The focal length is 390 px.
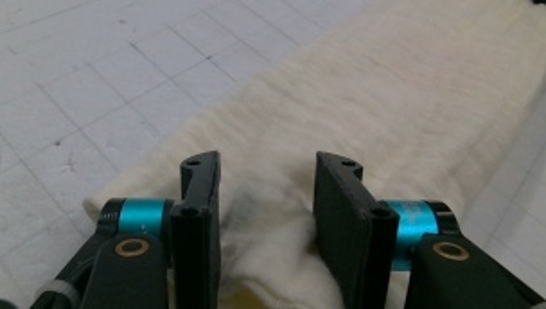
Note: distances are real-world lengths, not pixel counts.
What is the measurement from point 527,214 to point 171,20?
0.518 feet

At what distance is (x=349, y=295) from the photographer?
3.17 inches

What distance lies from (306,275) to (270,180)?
3.0 cm

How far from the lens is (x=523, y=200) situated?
0.15m

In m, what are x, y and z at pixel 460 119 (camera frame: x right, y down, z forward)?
(0.072, -0.013, 0.160)

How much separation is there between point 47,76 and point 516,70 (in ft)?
0.66

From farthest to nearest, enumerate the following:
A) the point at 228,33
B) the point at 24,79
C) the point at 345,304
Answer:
the point at 228,33 > the point at 24,79 > the point at 345,304

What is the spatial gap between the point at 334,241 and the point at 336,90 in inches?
3.29

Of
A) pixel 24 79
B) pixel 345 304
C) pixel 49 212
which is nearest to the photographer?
pixel 345 304

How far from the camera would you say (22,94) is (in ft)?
0.41

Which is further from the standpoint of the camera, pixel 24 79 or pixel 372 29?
pixel 372 29

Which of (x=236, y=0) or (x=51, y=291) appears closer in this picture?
(x=51, y=291)

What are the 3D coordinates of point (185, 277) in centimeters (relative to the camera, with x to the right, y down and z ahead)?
(-1.7, 2.3, 7.2)

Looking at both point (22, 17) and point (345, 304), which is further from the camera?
point (22, 17)

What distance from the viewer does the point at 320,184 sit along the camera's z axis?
0.320 feet

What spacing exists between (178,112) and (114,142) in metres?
0.03

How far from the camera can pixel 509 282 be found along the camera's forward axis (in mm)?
65

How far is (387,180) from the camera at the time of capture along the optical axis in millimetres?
123

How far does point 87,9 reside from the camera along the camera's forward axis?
0.520ft

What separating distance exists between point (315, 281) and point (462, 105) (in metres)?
0.12

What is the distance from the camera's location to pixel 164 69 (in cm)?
14.9

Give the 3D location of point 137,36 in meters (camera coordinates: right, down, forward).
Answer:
(-0.056, -0.048, 0.156)

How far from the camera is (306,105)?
14.5 cm
